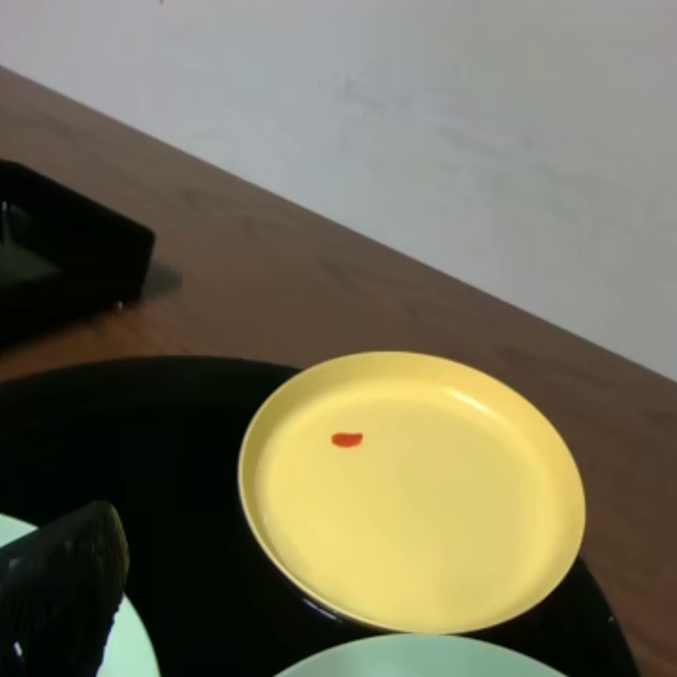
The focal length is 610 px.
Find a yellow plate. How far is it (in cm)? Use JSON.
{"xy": [416, 523], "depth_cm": 31.9}
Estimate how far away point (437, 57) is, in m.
0.573
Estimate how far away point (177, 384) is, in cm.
35.7
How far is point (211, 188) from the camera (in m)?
0.668
